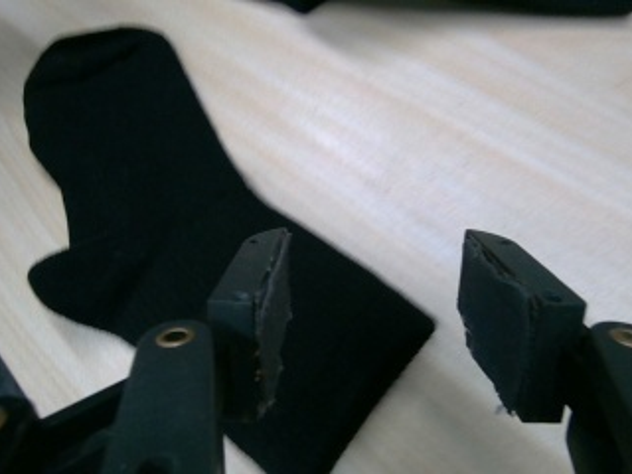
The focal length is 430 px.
depth of the spot at x=137, y=222
Use centimeters. Use a full sentence.
In camera coordinates, the spot at x=137, y=222 has a depth of 18.7 cm.
How far would I have to move to get from the spot at x=461, y=378 to the spot at x=137, y=222 in a straight line? Use centimeters. Reply in plain English.
Straight-line distance, the spot at x=461, y=378 to the spot at x=137, y=222: 14.3 cm.
Does the spot at x=194, y=336 appear deeper in the image than the spot at x=544, y=42?
no
In this picture, how far from the camera is the spot at x=577, y=125? Use centimeters. Use a full sentence.
From the lens, the spot at x=577, y=125 is about 16.3 cm away.
Am I right that the spot at x=461, y=378 is closer to the camera than the spot at x=170, y=368, or not?
no
What's the range from the camera to the spot at x=243, y=81? Use centimeters. Use a full sentence.
The depth at the spot at x=243, y=81 is 20.9 cm.
From the spot at x=194, y=336, how far is the spot at x=170, y=368? Use centimeters. Use a full sentence.
The direct distance between the spot at x=194, y=336 and the spot at x=170, y=368 works out to 0.8 cm.
